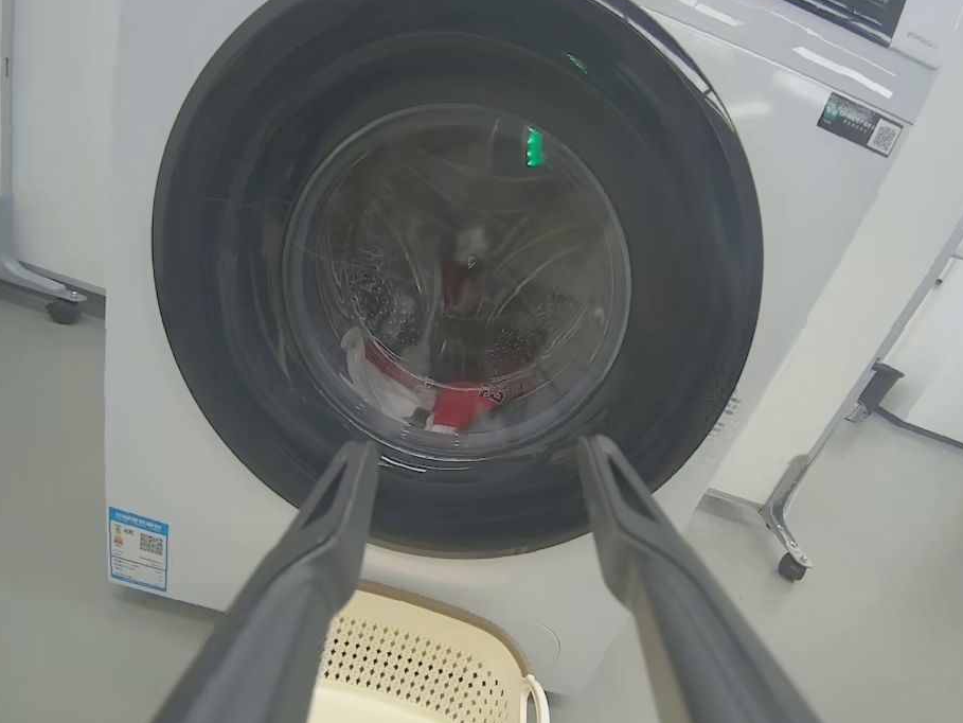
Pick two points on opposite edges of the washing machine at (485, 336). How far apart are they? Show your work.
Real span ≈ 59.9 cm
Endpoints: (107, 332), (791, 341)
Span in the image = √((791 − 107)² + (341 − 332)²) = 684 px
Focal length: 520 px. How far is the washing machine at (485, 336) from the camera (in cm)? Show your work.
Depth = focal length × real span ÷ span in the image = 520 × 59.9 ÷ 684 = 45.5 cm
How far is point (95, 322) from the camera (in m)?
1.11
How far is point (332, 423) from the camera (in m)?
0.47
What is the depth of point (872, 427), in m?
2.79
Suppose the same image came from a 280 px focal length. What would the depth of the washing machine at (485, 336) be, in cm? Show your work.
Depth = focal length × real span ÷ span in the image = 280 × 59.9 ÷ 684 = 24.5 cm
